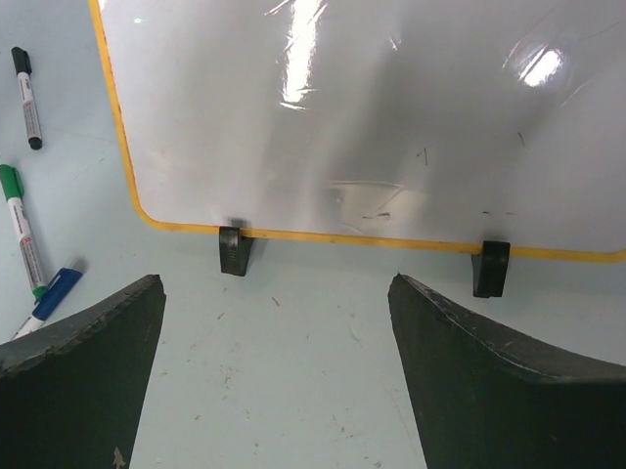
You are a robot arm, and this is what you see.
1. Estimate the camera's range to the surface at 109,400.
Its depth is about 0.096m.
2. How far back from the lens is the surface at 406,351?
Around 0.130m.
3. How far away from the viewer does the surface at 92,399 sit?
The surface at 92,399 sits about 0.088m away.
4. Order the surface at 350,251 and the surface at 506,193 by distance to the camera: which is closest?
The surface at 506,193, it seems.
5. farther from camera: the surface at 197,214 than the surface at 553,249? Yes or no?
yes
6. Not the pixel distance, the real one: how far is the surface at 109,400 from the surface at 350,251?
Close to 0.195m.
